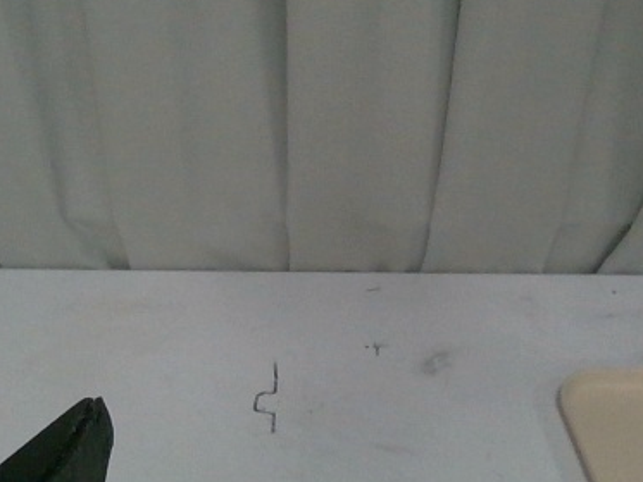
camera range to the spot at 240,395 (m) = 0.481
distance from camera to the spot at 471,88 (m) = 0.506
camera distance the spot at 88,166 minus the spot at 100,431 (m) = 0.458
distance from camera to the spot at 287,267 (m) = 0.620
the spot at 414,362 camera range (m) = 0.515
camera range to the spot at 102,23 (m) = 0.479
